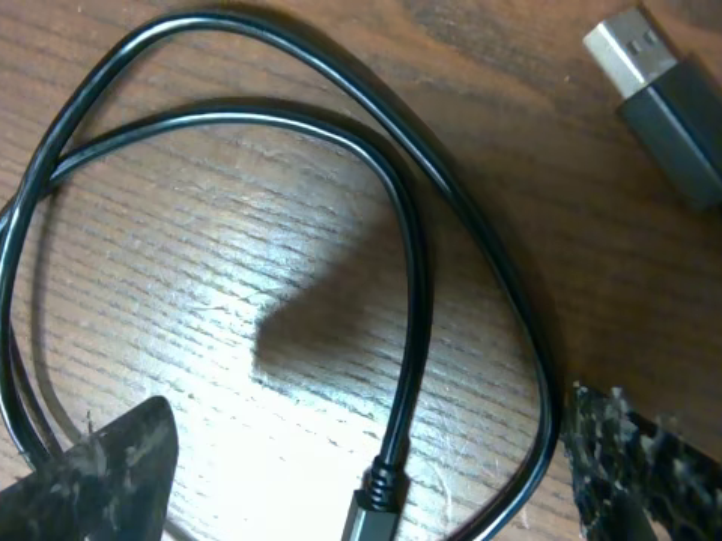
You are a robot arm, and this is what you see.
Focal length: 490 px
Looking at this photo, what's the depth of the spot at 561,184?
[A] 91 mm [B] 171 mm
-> A
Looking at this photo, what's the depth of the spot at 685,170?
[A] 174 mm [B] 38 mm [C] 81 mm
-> C
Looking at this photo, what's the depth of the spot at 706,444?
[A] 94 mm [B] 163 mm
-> A
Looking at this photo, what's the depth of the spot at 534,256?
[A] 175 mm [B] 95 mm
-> B
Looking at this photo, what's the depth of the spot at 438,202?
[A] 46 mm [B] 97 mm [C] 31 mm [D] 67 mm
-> B
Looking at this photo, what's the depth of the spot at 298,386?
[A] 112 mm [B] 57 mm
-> A
